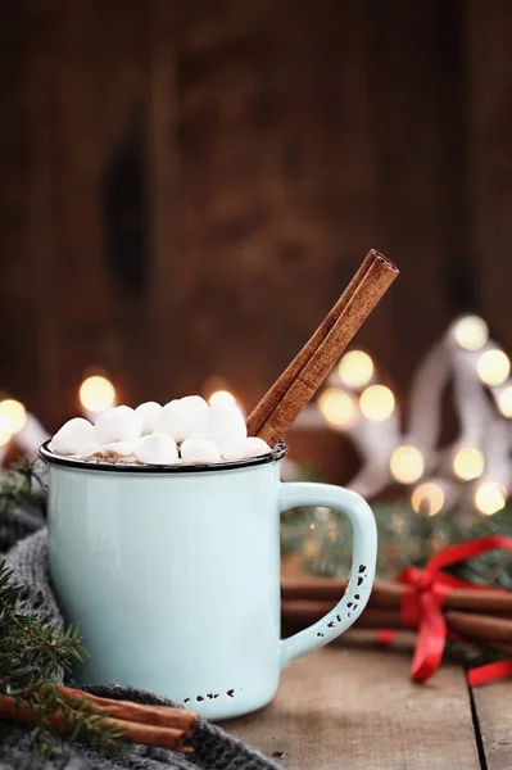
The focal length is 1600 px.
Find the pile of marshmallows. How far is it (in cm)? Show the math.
Pixel: (162, 434)
Edges: (51, 439), (262, 439)
Span in the image = 262 - 51 = 211 px
Actual span ≈ 7.5 cm
Distance from the camera = focal length · actual span / span in the image = 1600 · 7.5 / 211 = 56.9 cm
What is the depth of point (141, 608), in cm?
55.9
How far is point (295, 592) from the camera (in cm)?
66.3
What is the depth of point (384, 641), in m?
0.67
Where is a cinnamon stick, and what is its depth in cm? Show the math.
Pixel: (322, 349)
Edges: (261, 436), (386, 259)
Span in the image = √((386 - 261)² + (436 - 259)²) = 217 px
Actual span ≈ 8.1 cm
Distance from the camera = focal length · actual span / span in the image = 1600 · 8.1 / 217 = 59.7 cm
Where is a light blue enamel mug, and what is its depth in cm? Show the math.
Pixel: (189, 575)
Edges: (50, 544), (361, 611)
Span in the image = √((361 - 50)² + (611 - 544)²) = 318 px
Actual span ≈ 11.2 cm
Distance from the camera = focal length · actual span / span in the image = 1600 · 11.2 / 318 = 56.4 cm
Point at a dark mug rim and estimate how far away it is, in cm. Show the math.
Pixel: (162, 470)
Edges: (46, 462), (282, 457)
Span in the image = √((282 - 46)² + (462 - 457)²) = 236 px
Actual span ≈ 8.3 cm
Distance from the camera = focal length · actual span / span in the image = 1600 · 8.3 / 236 = 56.3 cm
